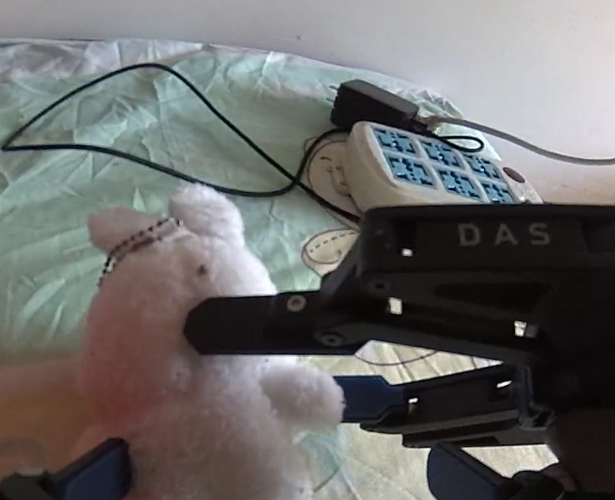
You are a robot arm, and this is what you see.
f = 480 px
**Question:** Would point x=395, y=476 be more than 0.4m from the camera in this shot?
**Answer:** no

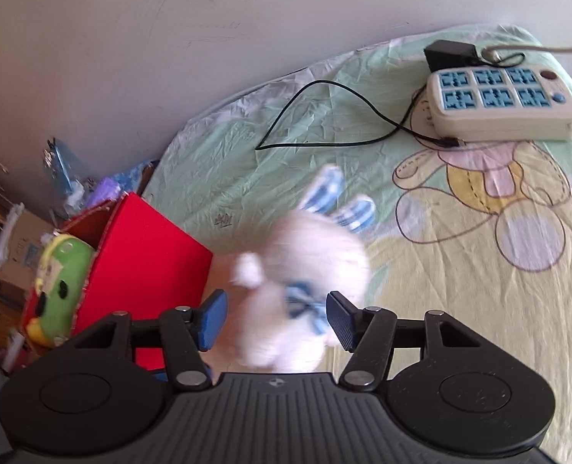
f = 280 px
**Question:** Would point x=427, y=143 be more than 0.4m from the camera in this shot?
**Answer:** no

